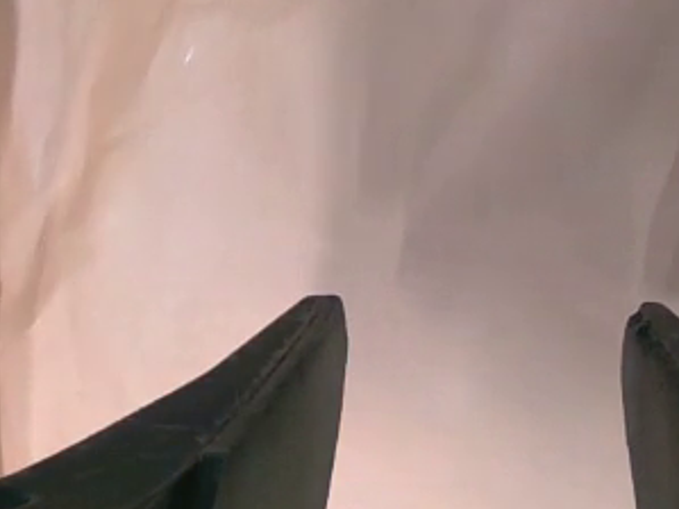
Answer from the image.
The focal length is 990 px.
Please determine how far apart pixel (x=566, y=391) and pixel (x=162, y=303) are. (Unit: centimeters) Roughly is fine. Answer in JSON. Answer: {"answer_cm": 8}
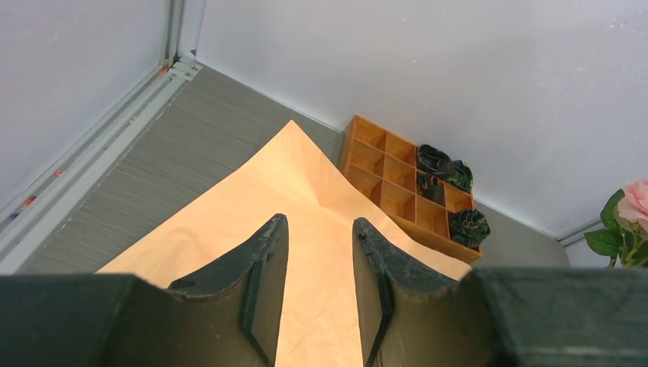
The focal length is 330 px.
Please determine how far apart pixel (x=489, y=119) and pixel (x=471, y=84) are. (Unit: centimeters) Roughly is fine. Answer in JSON. Answer: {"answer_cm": 10}
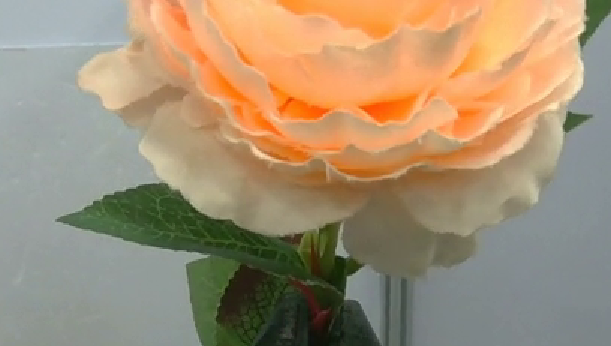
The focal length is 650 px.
Please determine how far apart pixel (x=334, y=87) and pixel (x=95, y=32) are. (Unit: centimeters) Roughly is fine. Answer in JSON. Answer: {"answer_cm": 53}
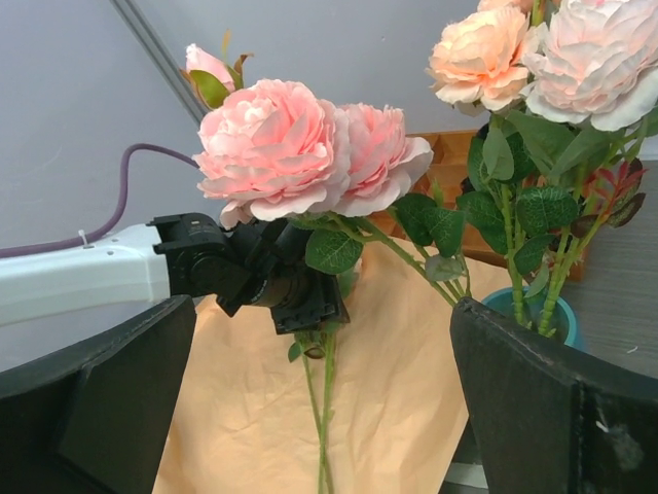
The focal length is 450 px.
Please determine how far apart pixel (x=468, y=112) and pixel (x=528, y=435) are. (Unit: centimeters) Roughly is fine. Answer in JSON. Answer: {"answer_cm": 25}
